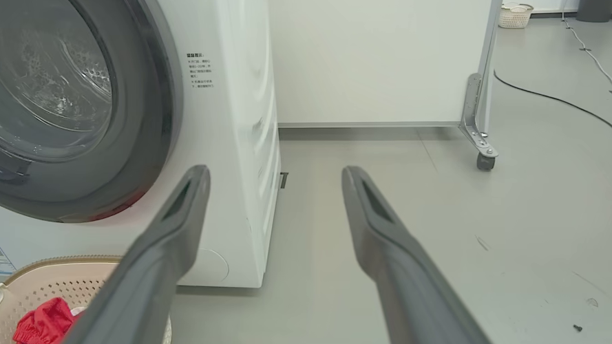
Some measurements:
Estimate the distance between the camera and point (288, 233). Round it. Tell me briefly.
Answer: Somewhere near 87 centimetres.
Camera distance of point (91, 223)? Round it. Tell me briefly.
Answer: Estimated at 58 centimetres.
Point (91, 223) to point (302, 102), how far? Round it. Tell me briefly.
Answer: It comes to 79 centimetres.
Which is farther from the spot the photo was taken from, point (302, 102) or point (396, 20)? Tell me briefly.
Answer: Point (302, 102) is the more distant one.
Distance of point (396, 110) relative to point (403, 78)? Round it. Tell me briefly.
Answer: Just about 11 centimetres.
Not the pixel distance, the real one: how far is point (591, 163) from point (288, 233)? Round it. Tell me briefly.
Answer: They're about 92 centimetres apart.
